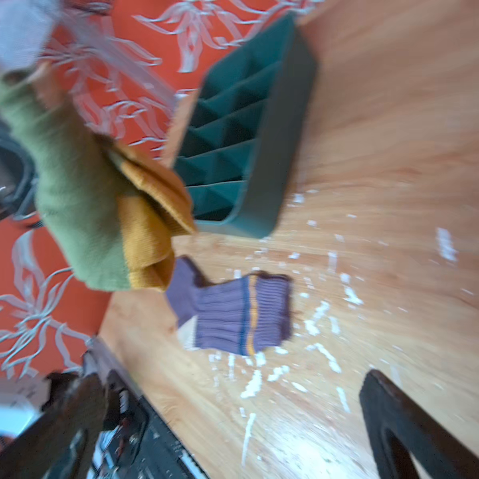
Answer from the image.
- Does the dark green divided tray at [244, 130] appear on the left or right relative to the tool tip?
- right
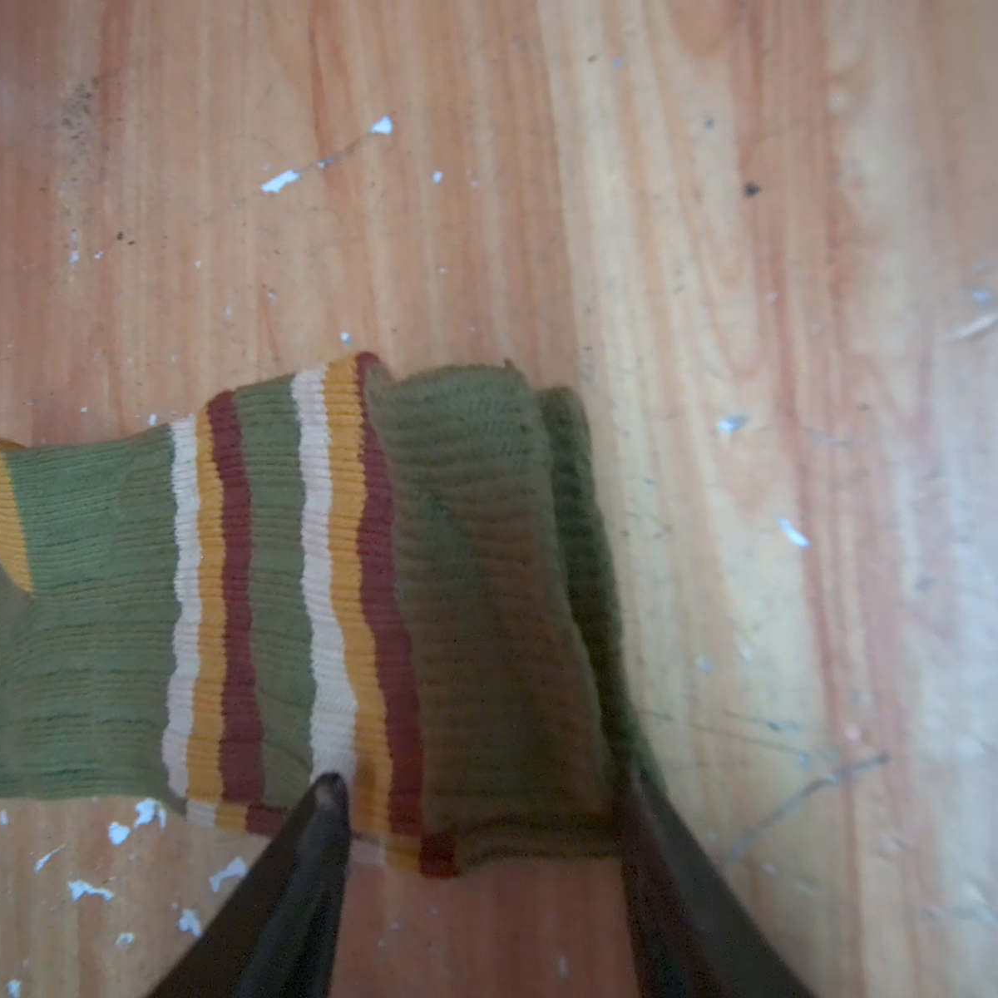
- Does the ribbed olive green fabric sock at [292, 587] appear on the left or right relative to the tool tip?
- left
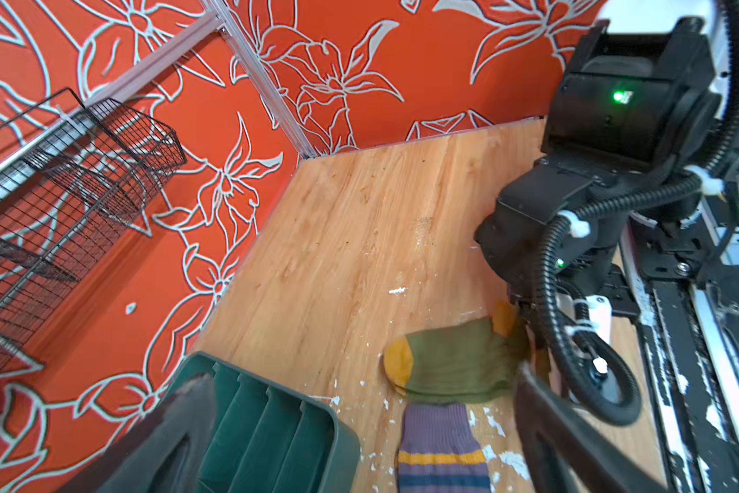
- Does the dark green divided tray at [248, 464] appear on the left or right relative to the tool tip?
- left
